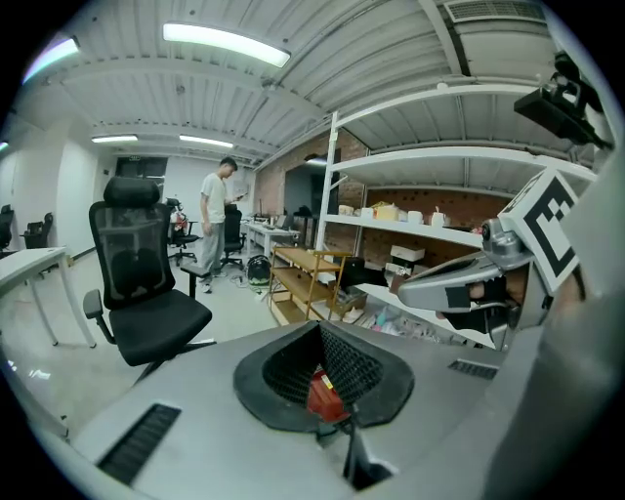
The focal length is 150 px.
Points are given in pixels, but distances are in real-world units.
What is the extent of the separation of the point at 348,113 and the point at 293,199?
1.478 m

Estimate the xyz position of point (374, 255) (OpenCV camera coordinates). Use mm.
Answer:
(639, 65, 1539)

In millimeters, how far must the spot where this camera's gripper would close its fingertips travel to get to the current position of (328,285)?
1236

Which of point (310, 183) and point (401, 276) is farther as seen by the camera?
point (310, 183)

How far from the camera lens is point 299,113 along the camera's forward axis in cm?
205.0

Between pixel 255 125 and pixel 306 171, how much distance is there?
2094 millimetres

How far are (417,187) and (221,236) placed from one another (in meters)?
2.306

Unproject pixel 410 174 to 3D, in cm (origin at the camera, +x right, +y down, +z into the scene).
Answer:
(69.8, -55.4, 90.7)

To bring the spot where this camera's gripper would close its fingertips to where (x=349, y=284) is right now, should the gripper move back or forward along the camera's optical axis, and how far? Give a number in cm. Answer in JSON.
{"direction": "forward", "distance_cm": 88.4}

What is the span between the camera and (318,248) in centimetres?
126.6

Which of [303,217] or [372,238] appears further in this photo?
[303,217]

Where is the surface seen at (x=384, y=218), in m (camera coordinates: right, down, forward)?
(0.428, -0.195, 0.864)

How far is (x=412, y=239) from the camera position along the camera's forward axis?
1.222m

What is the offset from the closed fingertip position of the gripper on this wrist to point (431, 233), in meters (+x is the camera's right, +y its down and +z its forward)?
(0.559, -0.130, 0.505)

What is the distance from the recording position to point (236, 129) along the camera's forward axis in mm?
2492

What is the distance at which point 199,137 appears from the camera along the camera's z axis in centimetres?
210.9

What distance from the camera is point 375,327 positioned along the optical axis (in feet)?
3.444

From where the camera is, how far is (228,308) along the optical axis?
1327mm

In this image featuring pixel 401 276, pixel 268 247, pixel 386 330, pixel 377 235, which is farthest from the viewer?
pixel 268 247

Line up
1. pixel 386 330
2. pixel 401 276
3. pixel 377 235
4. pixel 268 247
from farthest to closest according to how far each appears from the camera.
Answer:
pixel 268 247, pixel 377 235, pixel 386 330, pixel 401 276

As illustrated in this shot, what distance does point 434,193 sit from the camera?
1.041m

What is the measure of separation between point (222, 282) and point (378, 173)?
2203 millimetres

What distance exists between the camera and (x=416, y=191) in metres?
1.163

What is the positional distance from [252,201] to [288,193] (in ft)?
10.448

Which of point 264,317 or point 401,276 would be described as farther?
point 264,317

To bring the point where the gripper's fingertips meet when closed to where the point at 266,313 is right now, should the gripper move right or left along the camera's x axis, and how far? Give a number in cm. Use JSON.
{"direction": "left", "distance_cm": 50.4}

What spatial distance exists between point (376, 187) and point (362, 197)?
0.187m
